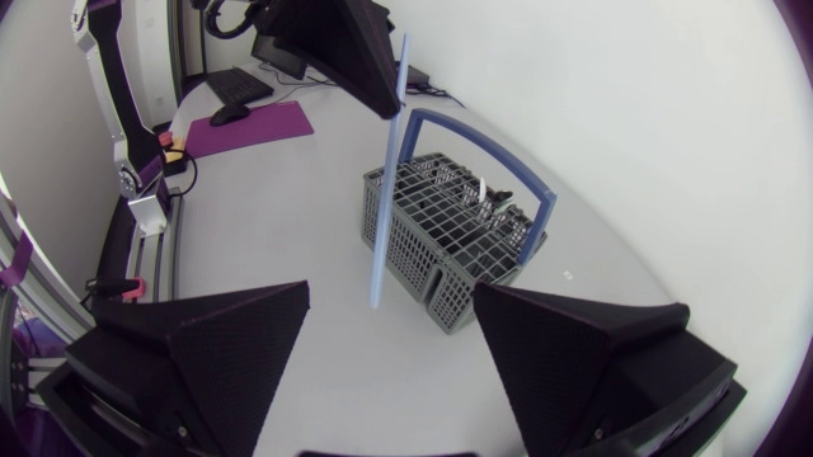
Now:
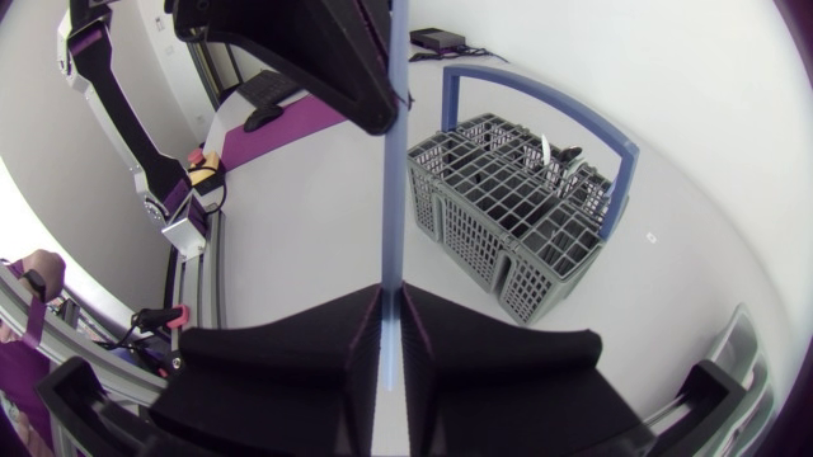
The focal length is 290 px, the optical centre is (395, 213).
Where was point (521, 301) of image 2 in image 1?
[447, 309]
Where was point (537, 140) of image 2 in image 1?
[477, 181]
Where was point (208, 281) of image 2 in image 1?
[167, 259]
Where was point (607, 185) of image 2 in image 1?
[530, 224]
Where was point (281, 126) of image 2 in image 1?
[246, 127]
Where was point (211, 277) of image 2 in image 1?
[169, 256]
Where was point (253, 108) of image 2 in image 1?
[221, 104]
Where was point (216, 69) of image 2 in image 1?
[185, 52]
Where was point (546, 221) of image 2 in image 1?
[474, 245]
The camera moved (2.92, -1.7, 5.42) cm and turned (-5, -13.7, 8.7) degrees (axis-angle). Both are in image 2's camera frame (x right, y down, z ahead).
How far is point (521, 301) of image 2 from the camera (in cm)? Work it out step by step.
Match in image 1: (447, 309)
Lens distortion: too large to triangulate
Depth by eye: about 25.7 cm
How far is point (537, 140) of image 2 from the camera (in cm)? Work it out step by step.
Match in image 1: (477, 181)
Lens distortion: too large to triangulate
Depth by eye: about 30.8 cm
